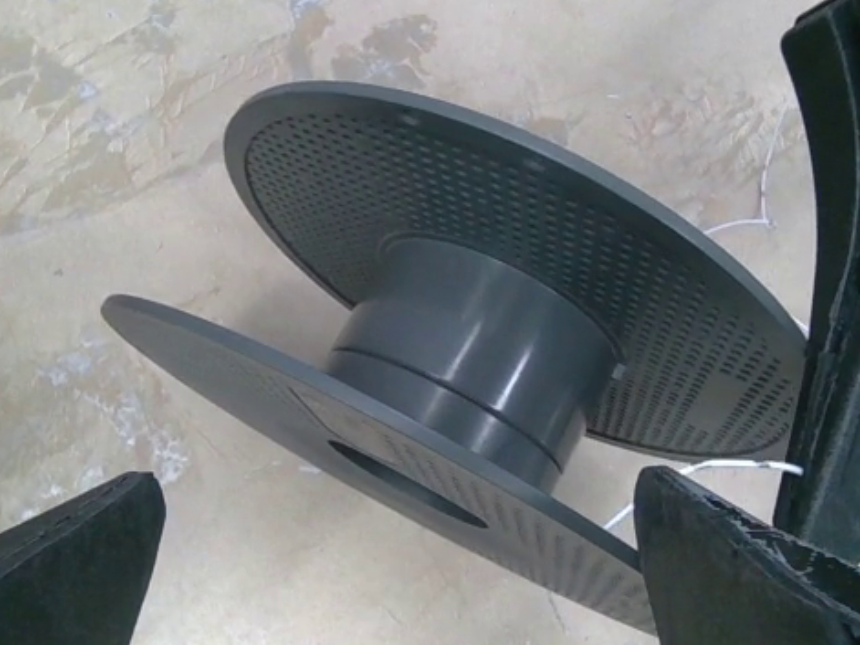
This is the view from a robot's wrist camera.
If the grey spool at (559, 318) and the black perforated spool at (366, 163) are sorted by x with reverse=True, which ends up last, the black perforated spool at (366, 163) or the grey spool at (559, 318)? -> the black perforated spool
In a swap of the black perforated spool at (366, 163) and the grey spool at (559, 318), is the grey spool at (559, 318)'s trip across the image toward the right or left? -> left
